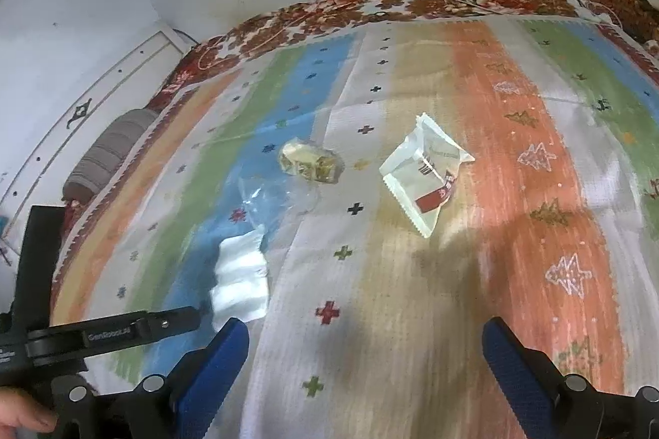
**Can you estimate how wide the crumpled yellow wrapper actually is (cm)?**
4.2 cm

**How do the grey roll and the folded white napkin compare, which is closer to the camera?**
The folded white napkin

**the depth at the crumpled yellow wrapper (cm)?**
32.5 cm

